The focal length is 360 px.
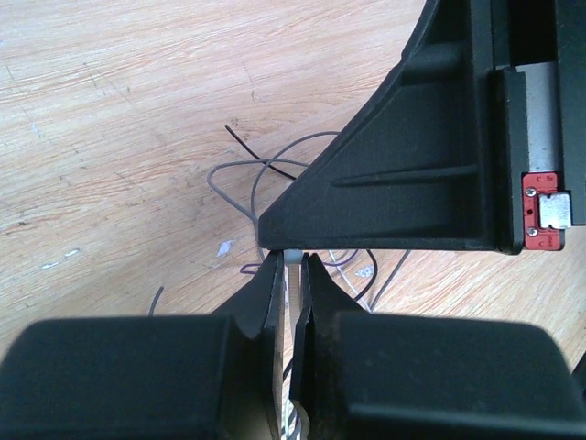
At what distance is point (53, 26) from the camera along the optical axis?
1.136 ft

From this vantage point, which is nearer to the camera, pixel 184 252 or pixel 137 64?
pixel 184 252

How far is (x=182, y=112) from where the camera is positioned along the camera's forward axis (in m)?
0.333

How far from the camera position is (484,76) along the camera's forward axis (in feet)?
0.331

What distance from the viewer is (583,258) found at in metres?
0.362

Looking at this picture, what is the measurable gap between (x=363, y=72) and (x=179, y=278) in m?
0.321

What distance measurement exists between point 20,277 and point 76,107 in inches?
6.07

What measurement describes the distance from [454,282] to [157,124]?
0.298 m

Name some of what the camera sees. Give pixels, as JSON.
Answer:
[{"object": "thin pale strip", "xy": [294, 302]}]

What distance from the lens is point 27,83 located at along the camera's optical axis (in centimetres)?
30.7

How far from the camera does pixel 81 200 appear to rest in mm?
269

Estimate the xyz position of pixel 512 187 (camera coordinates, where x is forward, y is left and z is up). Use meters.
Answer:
(0.092, -0.057, 0.009)

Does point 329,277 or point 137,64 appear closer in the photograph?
point 329,277

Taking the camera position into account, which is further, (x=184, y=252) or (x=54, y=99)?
(x=54, y=99)

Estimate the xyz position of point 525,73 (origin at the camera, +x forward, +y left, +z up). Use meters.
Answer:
(0.091, -0.059, 0.038)

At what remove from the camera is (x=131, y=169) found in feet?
0.957

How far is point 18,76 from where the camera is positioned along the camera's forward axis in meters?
0.308

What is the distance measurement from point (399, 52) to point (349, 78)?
0.105 metres
